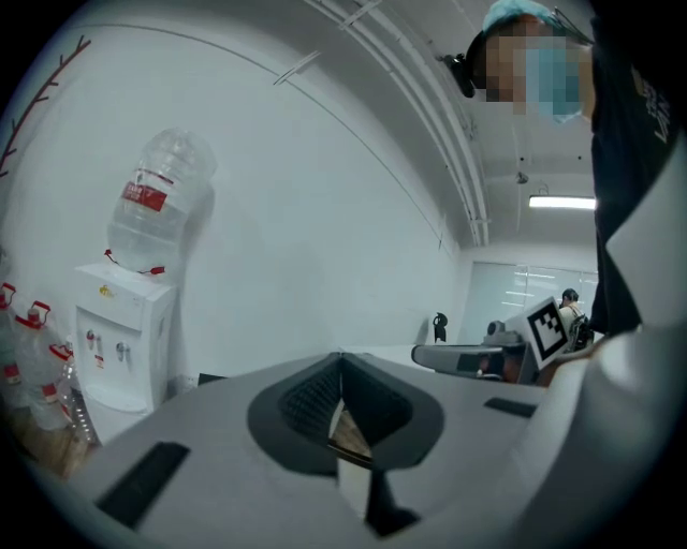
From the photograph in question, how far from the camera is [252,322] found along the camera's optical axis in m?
0.704

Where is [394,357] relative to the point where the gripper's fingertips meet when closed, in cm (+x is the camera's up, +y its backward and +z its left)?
(-40.9, -70.7, -26.9)

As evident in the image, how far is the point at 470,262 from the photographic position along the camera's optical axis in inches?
116.87

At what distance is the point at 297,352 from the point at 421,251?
5.410 ft

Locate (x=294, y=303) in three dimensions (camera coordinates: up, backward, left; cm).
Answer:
(-16.1, -84.4, 26.8)

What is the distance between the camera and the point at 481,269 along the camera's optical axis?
2796mm

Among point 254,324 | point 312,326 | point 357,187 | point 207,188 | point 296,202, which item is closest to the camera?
point 207,188

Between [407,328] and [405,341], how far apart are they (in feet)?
0.534

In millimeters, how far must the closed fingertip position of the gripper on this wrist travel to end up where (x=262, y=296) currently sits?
741

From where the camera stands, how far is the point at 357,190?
1.073 m

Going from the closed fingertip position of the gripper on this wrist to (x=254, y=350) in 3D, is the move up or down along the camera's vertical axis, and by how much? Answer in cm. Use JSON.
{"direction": "down", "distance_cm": 33.1}

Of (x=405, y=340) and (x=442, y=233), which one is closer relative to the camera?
(x=405, y=340)

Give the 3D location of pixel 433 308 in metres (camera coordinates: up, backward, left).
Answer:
(-0.514, -2.237, -1.336)

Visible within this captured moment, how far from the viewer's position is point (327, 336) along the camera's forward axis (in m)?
1.009

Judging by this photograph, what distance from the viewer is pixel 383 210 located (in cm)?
127.5

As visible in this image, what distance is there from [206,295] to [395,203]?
1.526 meters

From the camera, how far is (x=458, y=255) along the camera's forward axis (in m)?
3.085

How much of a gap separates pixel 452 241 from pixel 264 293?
318.0 cm

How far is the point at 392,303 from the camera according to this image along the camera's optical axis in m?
1.461

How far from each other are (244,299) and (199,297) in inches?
7.82

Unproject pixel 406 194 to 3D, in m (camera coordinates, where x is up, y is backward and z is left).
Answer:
(0.820, -1.505, -0.634)

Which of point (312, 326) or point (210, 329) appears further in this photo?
point (312, 326)

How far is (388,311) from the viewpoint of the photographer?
4.689 ft

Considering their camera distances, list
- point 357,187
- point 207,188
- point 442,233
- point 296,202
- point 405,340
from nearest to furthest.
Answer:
point 207,188, point 296,202, point 357,187, point 405,340, point 442,233

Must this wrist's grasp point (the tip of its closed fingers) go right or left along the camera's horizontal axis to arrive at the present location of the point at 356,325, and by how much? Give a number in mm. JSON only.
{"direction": "right", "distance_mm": 85}

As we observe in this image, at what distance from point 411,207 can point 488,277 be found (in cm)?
258.7

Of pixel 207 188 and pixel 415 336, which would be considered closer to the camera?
pixel 207 188
